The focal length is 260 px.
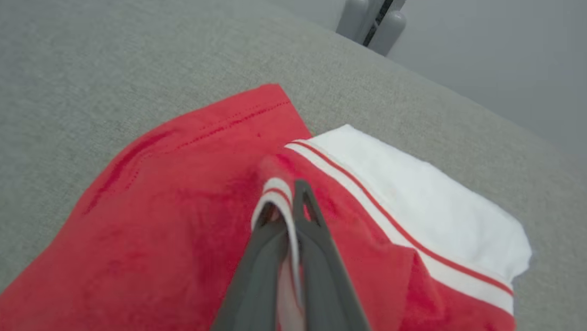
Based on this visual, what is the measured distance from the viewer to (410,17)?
1.410ft

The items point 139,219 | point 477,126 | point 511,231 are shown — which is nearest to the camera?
point 139,219

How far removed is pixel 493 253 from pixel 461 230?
3.1cm

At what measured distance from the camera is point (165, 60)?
196 mm

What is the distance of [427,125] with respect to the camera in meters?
0.229

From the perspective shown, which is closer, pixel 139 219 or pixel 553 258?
pixel 139 219

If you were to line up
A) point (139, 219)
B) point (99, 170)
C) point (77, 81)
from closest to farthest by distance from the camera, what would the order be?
point (139, 219), point (99, 170), point (77, 81)

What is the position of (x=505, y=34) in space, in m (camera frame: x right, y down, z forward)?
(0.320, -0.197, 0.384)

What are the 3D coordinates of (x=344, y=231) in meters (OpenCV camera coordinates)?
(0.031, 0.040, 0.156)

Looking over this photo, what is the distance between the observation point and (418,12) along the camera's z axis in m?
0.416

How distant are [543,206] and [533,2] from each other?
0.299 meters

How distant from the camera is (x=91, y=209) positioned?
0.455 feet

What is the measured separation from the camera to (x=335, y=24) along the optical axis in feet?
1.652

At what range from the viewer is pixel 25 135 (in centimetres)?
15.0

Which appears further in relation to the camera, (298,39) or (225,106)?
(298,39)

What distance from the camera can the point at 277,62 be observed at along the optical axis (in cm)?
22.1

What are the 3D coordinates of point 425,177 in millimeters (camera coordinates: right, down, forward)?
(100, 9, 196)

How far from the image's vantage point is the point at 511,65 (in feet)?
1.357

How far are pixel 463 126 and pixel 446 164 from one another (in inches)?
2.25

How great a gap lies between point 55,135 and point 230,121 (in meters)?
0.106

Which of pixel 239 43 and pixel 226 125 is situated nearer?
pixel 226 125

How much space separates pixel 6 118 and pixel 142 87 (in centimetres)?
8.1

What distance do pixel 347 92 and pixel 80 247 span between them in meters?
0.207
